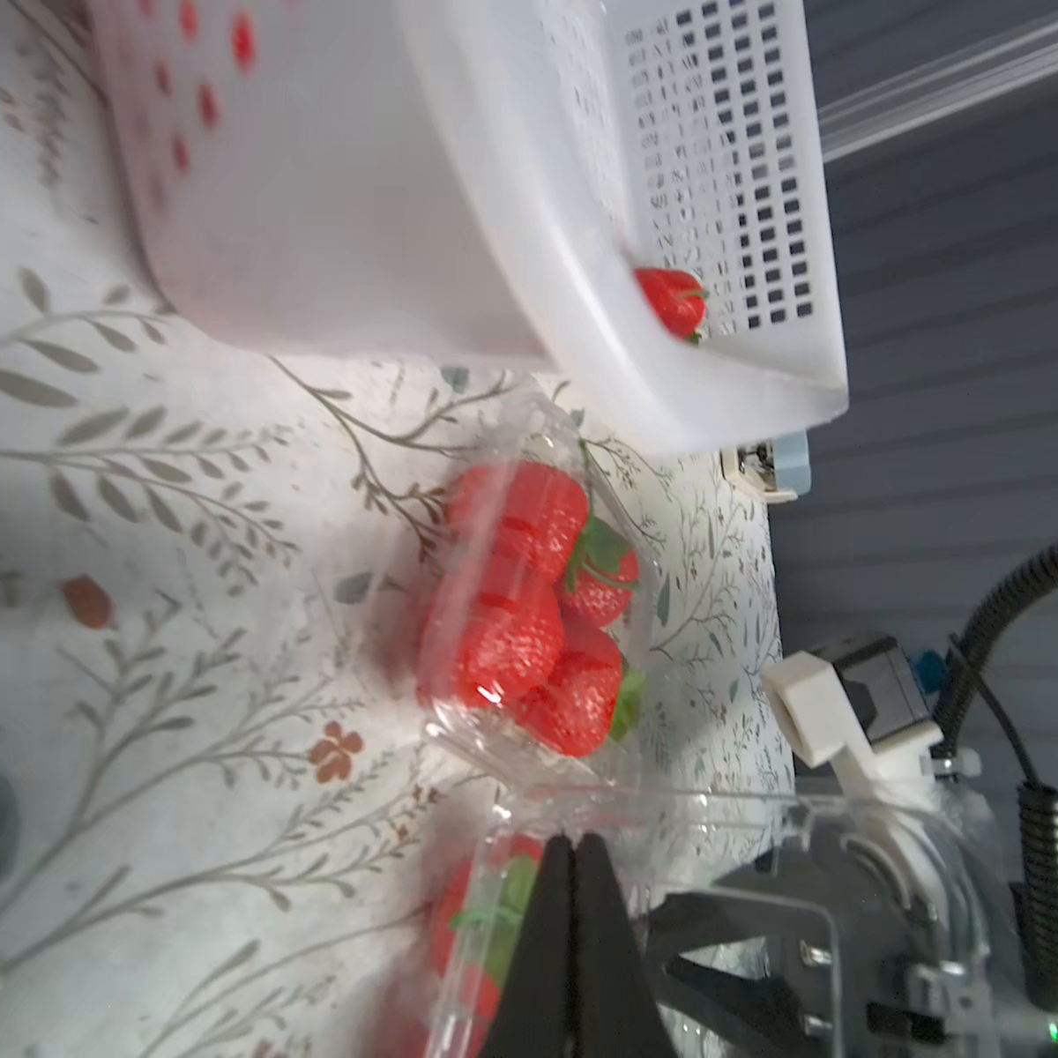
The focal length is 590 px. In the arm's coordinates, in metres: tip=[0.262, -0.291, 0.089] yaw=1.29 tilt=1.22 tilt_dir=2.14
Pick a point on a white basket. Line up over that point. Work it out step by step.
White basket: at (651, 148)
Where the gripper would land: (277, 830)
Error right in the picture ≈ 0.160 m
Error up in the picture ≈ 0.319 m
Picture right, in the arm's axes = (cos(yaw), sin(yaw)) = (cos(1.29), sin(1.29)) = (0.277, 0.961)
Picture up, in the arm's axes = (-sin(yaw), cos(yaw)) = (-0.961, 0.277)
Move = error right × picture right + error up × picture up = 0.160 × (0.277, 0.961) + 0.319 × (-0.961, 0.277) = (-0.262, 0.242) m
New position = tip + move = (0.262, -0.291) + (-0.262, 0.242) = (0.000, -0.049) m
Length of the move = √((-0.262)² + 0.242²) = 0.357 m
Lined up to begin with (within 0.02 m)? 0.357 ≥ 0.02, so no
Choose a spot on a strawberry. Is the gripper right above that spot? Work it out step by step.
Strawberry: at (598, 582)
Where the gripper would land: (277, 830)
Error right in the picture ≈ 0.080 m
Error up in the picture ≈ 0.063 m
Picture right, in the arm's axes = (cos(yaw), sin(yaw)) = (cos(1.29), sin(1.29)) = (0.277, 0.961)
Picture up, in the arm's axes = (-sin(yaw), cos(yaw)) = (-0.961, 0.277)
Move = error right × picture right + error up × picture up = 0.080 × (0.277, 0.961) + 0.063 × (-0.961, 0.277) = (-0.038, 0.094) m
New position = tip + move = (0.262, -0.291) + (-0.038, 0.094) = (0.224, -0.197) m
Length of the move = √((-0.038)² + 0.094²) = 0.101 m
Lined up (within 0.02 m)? 0.101 ≥ 0.02, so no
